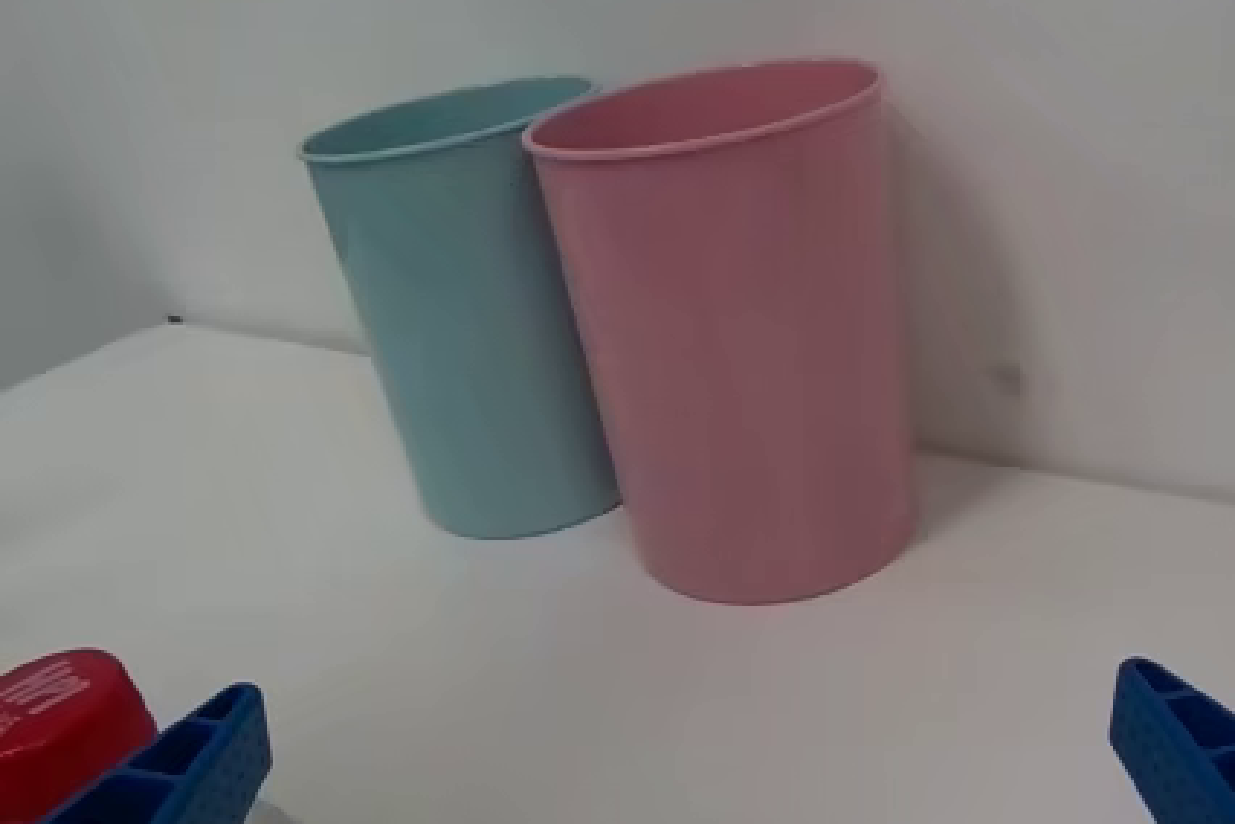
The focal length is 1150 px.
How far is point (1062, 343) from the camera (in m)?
0.57
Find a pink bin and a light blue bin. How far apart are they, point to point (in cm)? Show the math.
Pink bin: at (732, 279), depth ≈ 47.1 cm
Light blue bin: at (442, 236), depth ≈ 56.1 cm
Offset in the image plane ≈ 14.2 cm
Depth offset = 56.1 − 47.1 = 9.0 cm
Total distance = √(offset in the image plane² + depth offset²) = √(14.2² + 9.0²) = 16.8 cm
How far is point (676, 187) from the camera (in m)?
0.45
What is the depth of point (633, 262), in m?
0.48
